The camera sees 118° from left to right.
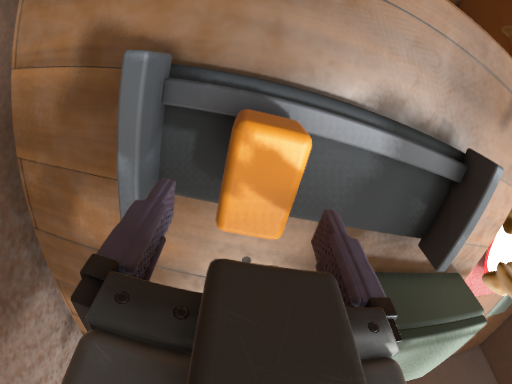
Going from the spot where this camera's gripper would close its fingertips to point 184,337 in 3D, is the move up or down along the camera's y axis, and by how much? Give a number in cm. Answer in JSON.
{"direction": "down", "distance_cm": 2.4}

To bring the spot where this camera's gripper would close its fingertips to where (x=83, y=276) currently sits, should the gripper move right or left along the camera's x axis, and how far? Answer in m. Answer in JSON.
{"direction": "left", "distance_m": 0.056}

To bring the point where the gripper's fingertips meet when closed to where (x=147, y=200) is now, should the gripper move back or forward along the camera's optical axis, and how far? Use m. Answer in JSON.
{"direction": "back", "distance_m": 0.039}

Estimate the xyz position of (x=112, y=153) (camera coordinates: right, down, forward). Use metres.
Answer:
(-0.176, -0.047, 0.268)

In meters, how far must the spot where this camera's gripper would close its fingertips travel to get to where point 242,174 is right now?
0.03

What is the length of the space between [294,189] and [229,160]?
50 mm

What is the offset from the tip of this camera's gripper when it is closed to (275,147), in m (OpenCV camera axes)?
(0.018, -0.042, 0.000)

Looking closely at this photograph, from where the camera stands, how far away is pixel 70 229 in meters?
0.33

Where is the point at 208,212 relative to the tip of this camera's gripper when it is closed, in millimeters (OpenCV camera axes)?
(-54, 12, 150)

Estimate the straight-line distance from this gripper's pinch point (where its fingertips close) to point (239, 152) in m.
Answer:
0.04

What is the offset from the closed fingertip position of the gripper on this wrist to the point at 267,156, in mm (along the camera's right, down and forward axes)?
(13, -37, 3)

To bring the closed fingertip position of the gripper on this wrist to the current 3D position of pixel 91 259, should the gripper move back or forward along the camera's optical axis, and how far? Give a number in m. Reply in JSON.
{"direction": "back", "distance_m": 0.082}

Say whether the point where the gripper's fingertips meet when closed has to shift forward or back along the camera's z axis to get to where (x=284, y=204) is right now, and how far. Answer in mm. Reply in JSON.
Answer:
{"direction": "forward", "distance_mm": 20}

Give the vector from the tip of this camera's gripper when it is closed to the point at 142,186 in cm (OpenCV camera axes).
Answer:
(-9.6, -1.8, 4.9)

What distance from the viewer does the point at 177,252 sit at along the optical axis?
34.0 centimetres

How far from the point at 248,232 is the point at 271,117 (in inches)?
3.52

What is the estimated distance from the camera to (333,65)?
225 millimetres

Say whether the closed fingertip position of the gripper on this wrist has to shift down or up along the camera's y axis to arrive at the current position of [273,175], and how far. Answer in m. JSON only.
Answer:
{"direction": "up", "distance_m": 0.025}

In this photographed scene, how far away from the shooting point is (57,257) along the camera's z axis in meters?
0.36

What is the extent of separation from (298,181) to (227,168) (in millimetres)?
50
